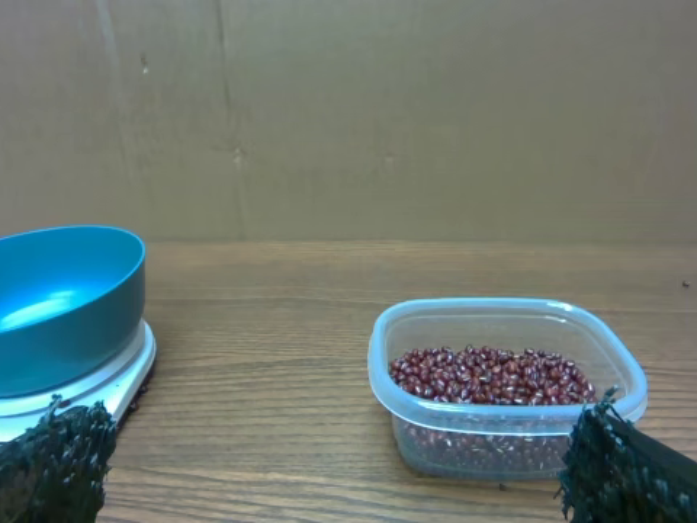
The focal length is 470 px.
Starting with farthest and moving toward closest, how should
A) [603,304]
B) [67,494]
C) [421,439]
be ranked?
[603,304], [421,439], [67,494]

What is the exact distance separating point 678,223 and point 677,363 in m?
0.286

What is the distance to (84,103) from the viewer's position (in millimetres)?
574

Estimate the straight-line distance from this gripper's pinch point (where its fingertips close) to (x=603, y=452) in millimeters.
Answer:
48

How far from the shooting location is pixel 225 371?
396mm

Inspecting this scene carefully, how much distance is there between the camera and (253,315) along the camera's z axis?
1.541 feet

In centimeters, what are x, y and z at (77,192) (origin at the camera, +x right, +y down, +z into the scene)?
(-36.5, -9.3, 62.8)

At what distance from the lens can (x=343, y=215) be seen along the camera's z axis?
62.0 centimetres

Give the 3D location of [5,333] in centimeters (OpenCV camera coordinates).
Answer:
(-20.0, 4.2, 27.1)

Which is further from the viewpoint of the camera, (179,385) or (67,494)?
(179,385)

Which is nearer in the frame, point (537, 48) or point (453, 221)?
point (537, 48)

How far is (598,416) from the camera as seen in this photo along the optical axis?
8.8cm

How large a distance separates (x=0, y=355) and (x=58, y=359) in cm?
3.2

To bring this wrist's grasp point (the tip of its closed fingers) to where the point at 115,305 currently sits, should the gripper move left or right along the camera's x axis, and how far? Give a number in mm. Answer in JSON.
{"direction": "left", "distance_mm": 157}

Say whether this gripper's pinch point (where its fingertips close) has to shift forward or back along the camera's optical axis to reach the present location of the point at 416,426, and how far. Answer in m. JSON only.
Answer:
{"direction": "forward", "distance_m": 0.173}

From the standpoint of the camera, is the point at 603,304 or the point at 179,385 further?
the point at 603,304

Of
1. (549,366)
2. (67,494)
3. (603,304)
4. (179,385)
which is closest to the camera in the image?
(67,494)

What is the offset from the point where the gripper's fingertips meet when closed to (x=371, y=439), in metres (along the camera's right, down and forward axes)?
(0.016, 0.088, 0.231)

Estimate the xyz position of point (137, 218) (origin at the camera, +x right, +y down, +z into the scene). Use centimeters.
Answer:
(-28.9, -5.9, 64.1)

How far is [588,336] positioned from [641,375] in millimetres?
53

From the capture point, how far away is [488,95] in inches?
21.31

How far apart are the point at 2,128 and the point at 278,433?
0.557 m

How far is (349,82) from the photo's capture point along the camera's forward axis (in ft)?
1.788

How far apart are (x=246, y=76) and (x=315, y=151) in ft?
0.390

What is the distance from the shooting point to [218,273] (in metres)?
0.554

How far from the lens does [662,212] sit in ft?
1.939

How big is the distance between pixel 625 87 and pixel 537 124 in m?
0.099
